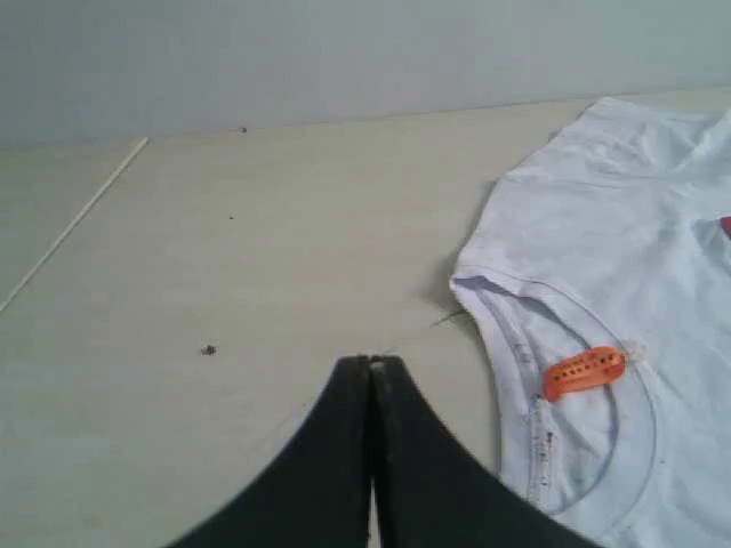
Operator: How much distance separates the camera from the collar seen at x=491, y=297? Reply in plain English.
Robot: Measured from the camera, the collar seen at x=491, y=297 is 39.3cm away.
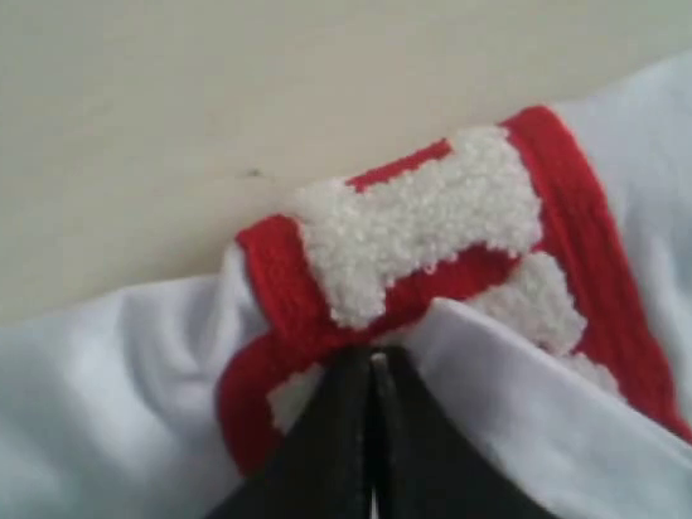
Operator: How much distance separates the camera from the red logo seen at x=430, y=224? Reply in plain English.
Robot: Measured from the camera, the red logo seen at x=430, y=224 is 11.8cm away.
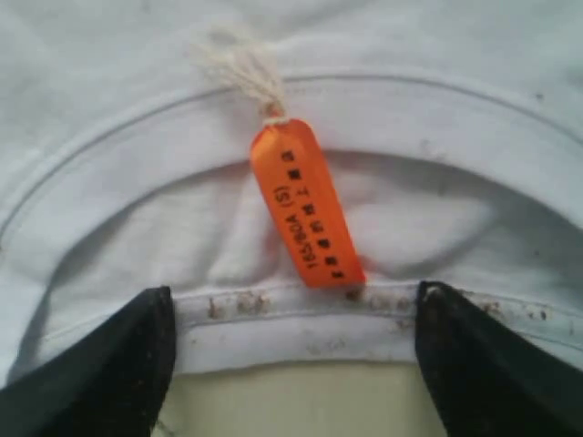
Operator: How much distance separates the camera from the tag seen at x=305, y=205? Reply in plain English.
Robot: Measured from the camera, the tag seen at x=305, y=205 is 10.8cm away.
